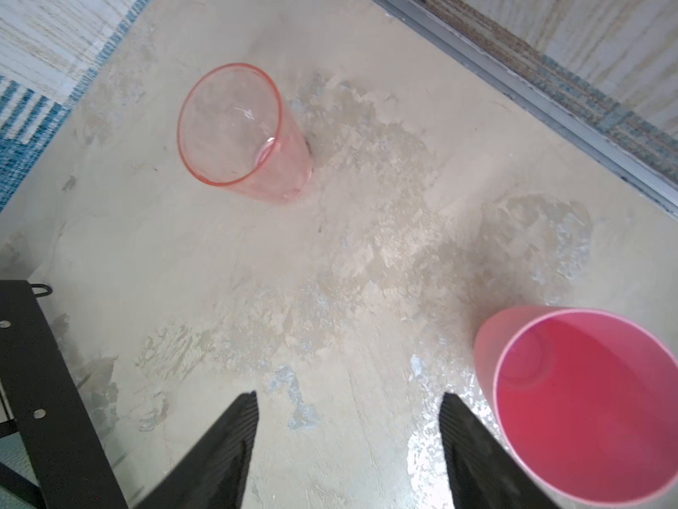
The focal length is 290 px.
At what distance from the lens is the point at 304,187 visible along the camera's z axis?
0.886 feet

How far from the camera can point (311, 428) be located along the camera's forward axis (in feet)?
0.856

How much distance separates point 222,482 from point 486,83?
303 mm

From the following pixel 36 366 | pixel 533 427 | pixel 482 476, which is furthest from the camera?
pixel 36 366

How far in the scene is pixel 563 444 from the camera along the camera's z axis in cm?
15.7

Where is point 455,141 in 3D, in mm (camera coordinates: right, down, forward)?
(103, -93, 247)

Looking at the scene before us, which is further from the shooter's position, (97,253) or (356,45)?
(97,253)

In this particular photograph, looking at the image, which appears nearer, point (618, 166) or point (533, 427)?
point (533, 427)

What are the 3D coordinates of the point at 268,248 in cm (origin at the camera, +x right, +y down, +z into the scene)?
(-6.9, -0.6, 28.6)

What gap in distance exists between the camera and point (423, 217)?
0.818 ft

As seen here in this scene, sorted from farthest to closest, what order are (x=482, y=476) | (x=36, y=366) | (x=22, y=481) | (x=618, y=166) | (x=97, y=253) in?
(x=97, y=253), (x=36, y=366), (x=22, y=481), (x=618, y=166), (x=482, y=476)

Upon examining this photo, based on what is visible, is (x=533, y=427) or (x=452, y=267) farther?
(x=452, y=267)

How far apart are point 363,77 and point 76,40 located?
0.370 metres

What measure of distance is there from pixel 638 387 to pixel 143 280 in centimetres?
41.1

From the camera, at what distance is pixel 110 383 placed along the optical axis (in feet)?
1.062

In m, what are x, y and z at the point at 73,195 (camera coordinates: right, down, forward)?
(-0.326, -0.068, 0.363)

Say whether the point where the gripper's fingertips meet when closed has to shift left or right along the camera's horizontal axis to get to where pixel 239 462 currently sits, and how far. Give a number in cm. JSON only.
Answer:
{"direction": "left", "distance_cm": 3.0}

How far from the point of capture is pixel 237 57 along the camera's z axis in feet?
1.038

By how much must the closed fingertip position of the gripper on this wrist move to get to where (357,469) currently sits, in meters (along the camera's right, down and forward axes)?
(0.014, 0.123, 0.153)

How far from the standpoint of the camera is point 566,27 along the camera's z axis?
0.210m

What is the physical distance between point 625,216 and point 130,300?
0.469m

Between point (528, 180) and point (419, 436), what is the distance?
0.217 meters

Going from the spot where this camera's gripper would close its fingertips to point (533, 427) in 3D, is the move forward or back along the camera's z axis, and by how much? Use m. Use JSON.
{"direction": "forward", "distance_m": 0.081}

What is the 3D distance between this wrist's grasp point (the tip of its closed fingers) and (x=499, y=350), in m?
0.090

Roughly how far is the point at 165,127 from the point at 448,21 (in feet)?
1.043

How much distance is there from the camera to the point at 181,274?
1.022 ft

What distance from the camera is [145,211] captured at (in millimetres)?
331
